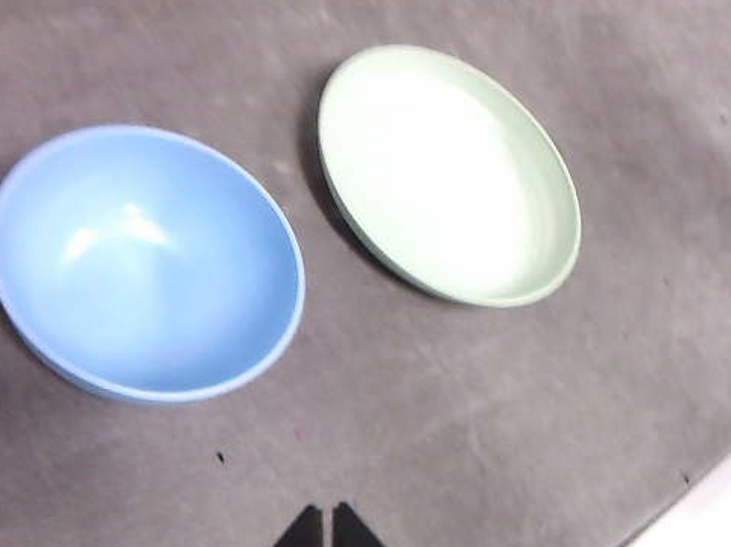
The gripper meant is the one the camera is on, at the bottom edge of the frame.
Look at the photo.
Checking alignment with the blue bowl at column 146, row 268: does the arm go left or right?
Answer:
Left
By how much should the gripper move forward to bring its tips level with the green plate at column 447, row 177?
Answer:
Around 389 millimeters
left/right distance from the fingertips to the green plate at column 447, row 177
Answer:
Right 81 millimeters
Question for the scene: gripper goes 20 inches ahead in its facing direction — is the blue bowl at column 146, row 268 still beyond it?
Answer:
No
